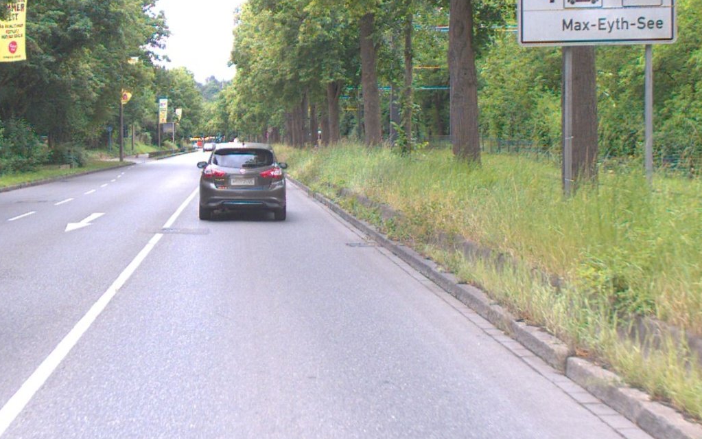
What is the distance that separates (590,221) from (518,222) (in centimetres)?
262

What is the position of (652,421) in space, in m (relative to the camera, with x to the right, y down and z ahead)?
(1.66, 1.06, 6.37)

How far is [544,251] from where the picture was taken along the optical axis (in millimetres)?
10463

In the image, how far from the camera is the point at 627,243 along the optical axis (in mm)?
8860

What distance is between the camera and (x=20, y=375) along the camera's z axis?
7.27 meters

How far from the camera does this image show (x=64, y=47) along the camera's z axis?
47.8 meters

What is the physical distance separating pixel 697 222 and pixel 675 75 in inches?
1970

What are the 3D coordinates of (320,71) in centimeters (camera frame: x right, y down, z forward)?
(-149, -677, 5280)

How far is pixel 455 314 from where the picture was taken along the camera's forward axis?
33.5 ft

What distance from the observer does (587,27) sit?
41.9ft

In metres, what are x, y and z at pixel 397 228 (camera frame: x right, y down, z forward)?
(0.72, 0.13, 17.38)

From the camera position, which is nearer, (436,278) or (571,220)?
(571,220)

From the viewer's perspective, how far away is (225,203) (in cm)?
2125

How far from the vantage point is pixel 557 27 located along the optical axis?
12.8 meters

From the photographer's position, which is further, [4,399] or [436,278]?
[436,278]

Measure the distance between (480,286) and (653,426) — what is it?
485 cm

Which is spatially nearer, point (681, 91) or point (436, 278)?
point (436, 278)

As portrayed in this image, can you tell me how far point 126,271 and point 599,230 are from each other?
588 centimetres

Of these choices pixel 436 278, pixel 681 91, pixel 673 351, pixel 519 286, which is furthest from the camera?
pixel 681 91

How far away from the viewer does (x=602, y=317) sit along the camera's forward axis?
7695 millimetres

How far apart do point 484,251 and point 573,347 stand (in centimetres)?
484

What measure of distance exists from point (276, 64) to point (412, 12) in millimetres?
30183

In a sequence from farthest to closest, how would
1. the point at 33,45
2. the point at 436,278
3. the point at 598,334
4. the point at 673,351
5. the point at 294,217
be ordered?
the point at 33,45 > the point at 294,217 > the point at 436,278 > the point at 598,334 > the point at 673,351
